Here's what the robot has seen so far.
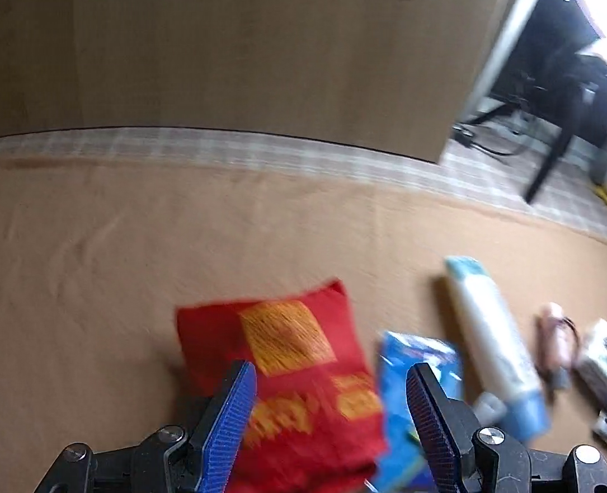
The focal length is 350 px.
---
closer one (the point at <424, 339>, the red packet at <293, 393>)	the red packet at <293, 393>
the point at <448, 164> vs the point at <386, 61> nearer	the point at <386, 61>
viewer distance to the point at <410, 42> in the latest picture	237 mm
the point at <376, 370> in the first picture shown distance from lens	196 mm
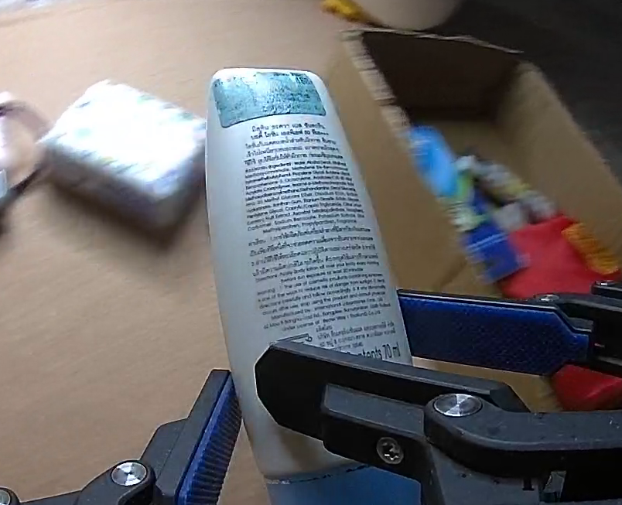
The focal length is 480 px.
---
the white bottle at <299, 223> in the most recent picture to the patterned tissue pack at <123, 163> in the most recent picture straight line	129 mm
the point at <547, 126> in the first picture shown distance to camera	393 mm
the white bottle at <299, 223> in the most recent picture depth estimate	110 mm
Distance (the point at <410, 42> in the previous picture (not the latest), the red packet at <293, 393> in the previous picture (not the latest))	267 mm
